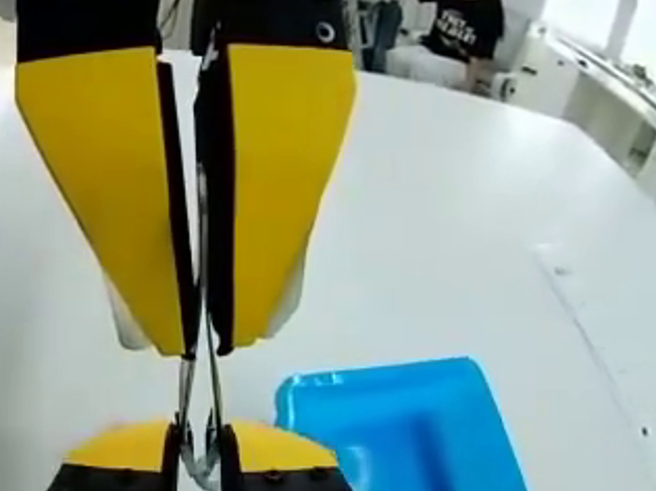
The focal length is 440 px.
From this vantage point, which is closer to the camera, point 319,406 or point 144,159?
point 144,159

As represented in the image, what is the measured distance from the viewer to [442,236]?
16.60 inches

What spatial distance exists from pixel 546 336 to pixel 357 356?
0.196 m

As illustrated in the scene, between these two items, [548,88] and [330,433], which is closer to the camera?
[330,433]

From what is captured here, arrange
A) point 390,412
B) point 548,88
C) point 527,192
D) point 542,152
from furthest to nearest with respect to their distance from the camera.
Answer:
1. point 548,88
2. point 542,152
3. point 527,192
4. point 390,412

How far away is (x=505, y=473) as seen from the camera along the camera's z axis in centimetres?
20.5

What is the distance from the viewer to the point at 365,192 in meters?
0.440

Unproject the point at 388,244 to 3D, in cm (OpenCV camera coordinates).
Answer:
(5.4, -0.1, 38.8)

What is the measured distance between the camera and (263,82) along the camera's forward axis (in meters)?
0.062

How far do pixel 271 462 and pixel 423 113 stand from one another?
0.649 meters

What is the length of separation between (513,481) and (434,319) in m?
0.154

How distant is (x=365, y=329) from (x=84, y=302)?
19.1cm

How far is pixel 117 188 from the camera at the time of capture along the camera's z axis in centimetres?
5.6

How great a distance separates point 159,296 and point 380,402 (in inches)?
7.92

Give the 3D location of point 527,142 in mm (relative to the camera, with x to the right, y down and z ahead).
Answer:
(372, -175, 727)

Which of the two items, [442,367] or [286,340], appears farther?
[286,340]

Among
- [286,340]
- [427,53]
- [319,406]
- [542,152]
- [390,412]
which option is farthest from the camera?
[427,53]

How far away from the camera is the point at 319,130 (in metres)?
0.067

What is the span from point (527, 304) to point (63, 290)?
0.388 meters

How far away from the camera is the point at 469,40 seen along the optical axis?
1.890m

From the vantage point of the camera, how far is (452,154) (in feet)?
1.874

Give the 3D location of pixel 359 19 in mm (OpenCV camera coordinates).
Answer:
(224, -1172, 2122)

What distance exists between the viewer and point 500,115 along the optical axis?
796 mm
